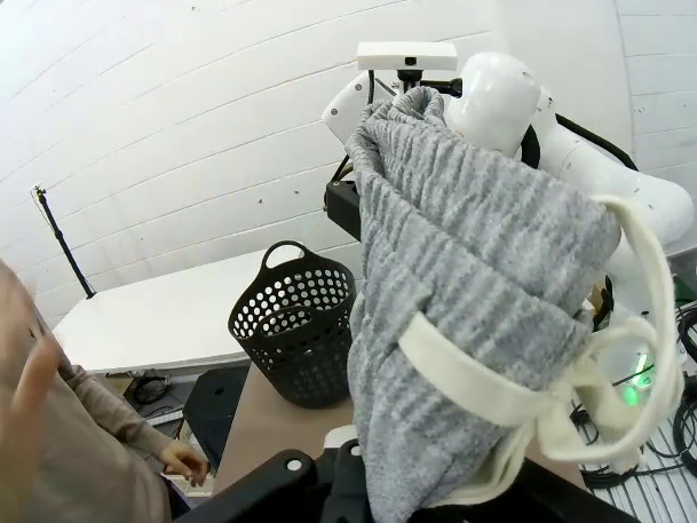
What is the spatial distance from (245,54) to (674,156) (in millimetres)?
2108

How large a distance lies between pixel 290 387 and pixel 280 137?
129.3cm

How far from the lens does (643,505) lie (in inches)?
18.96

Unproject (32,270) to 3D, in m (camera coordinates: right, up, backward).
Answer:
(-2.011, -0.049, -2.098)

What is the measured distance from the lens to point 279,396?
2.600 feet

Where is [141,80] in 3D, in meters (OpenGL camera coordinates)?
(-0.950, 0.836, -1.617)

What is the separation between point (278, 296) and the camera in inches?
33.18

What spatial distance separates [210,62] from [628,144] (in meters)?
1.95

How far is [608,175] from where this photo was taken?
2.185 ft

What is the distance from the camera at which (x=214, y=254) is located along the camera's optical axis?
6.496ft

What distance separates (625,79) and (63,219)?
2953 mm

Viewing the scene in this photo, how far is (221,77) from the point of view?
1629 millimetres

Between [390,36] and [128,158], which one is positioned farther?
[128,158]

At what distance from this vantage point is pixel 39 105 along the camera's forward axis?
1.63m

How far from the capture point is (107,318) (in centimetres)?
136.1

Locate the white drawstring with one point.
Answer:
[467,383]

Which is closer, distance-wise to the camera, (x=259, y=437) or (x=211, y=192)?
(x=259, y=437)
